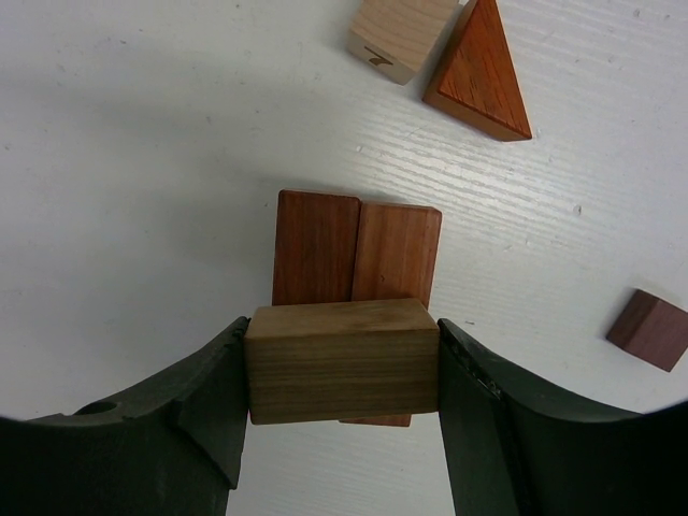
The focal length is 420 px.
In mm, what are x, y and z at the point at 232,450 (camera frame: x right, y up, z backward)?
(-31, -51, -112)

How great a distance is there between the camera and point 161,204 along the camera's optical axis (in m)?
0.188

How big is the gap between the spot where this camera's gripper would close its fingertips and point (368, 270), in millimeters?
22

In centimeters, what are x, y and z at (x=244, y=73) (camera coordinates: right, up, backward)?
(-4.4, 7.8, -17.6)

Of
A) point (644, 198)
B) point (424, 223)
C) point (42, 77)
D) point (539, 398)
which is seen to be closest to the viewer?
point (539, 398)

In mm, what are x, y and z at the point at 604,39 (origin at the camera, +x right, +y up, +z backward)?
(109, 94, -178)

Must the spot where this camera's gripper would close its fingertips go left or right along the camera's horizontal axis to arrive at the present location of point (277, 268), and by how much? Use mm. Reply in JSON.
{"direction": "left", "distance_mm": 24}

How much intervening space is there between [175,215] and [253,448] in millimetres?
126

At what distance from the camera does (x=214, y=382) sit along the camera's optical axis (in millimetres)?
98

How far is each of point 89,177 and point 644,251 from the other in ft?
0.848

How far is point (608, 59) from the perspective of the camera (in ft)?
0.590

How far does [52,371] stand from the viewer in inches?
8.07

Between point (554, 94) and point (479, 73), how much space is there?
0.051m

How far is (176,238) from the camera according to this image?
19.1 cm

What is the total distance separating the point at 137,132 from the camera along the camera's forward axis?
0.180m

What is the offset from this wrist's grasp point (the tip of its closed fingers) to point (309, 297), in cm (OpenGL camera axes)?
(-1.3, 1.0, -0.7)

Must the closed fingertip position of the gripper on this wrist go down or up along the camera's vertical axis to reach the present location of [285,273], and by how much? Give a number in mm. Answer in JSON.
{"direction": "up", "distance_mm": 19}

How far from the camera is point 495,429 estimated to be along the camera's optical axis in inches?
3.27

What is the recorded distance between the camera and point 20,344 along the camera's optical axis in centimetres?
20.1

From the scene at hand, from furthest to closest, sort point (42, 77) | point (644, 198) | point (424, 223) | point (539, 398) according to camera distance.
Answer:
1. point (644, 198)
2. point (42, 77)
3. point (424, 223)
4. point (539, 398)

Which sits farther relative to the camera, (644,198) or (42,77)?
(644,198)

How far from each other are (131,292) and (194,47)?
11.2cm

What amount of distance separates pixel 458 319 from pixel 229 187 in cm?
12.4

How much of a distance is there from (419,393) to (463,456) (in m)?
0.025

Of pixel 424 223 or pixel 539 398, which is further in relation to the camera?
pixel 424 223

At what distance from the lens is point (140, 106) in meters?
0.177

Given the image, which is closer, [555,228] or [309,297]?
[309,297]
